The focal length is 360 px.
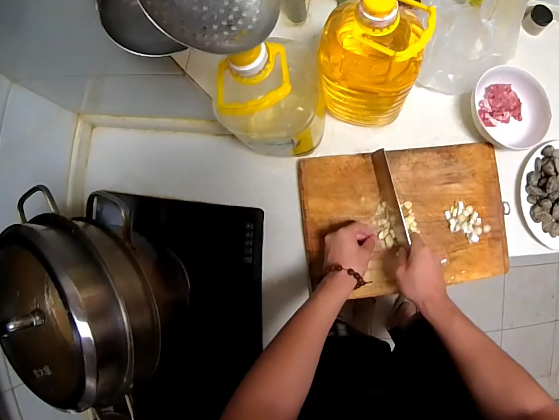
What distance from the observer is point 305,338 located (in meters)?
0.45

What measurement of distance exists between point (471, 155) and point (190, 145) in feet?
1.87

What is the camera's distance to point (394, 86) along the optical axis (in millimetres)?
475

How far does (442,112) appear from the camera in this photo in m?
0.66

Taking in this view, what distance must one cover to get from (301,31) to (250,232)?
43.8 cm

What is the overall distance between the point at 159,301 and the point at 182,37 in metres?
0.37

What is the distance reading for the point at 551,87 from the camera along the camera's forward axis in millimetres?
600

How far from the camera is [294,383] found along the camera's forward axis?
0.41 metres

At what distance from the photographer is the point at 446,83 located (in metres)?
0.61

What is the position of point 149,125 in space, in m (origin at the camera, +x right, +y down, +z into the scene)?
(-0.288, -0.164, 0.717)

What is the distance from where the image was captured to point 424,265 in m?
0.52

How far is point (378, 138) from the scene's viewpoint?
68.6cm

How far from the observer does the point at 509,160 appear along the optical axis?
603 mm

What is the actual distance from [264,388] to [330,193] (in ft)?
1.30

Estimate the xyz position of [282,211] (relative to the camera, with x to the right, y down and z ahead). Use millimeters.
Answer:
(5, 3, 709)

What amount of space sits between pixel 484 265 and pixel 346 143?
36.8 centimetres

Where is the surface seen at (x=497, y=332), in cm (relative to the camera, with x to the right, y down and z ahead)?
(91.9, 59.5, 131.8)
